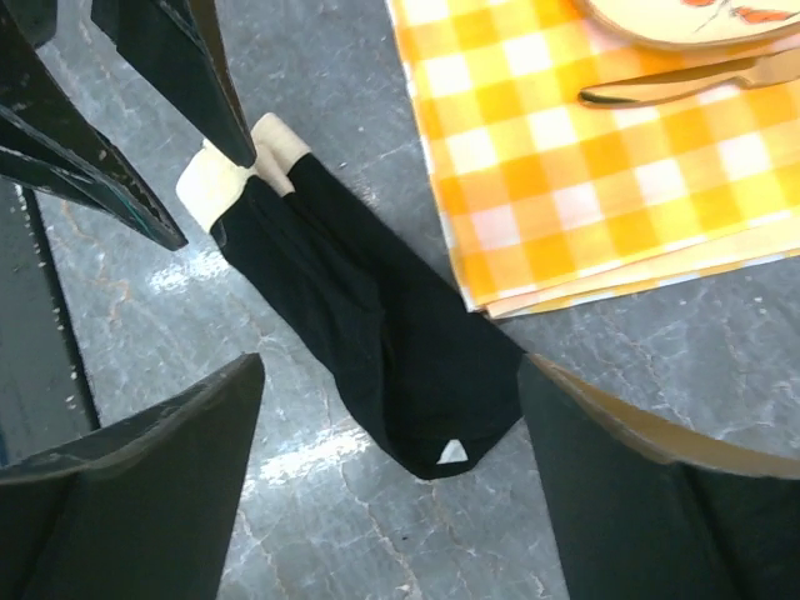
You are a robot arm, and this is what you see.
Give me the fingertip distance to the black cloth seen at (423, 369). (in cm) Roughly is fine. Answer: Roughly 14 centimeters
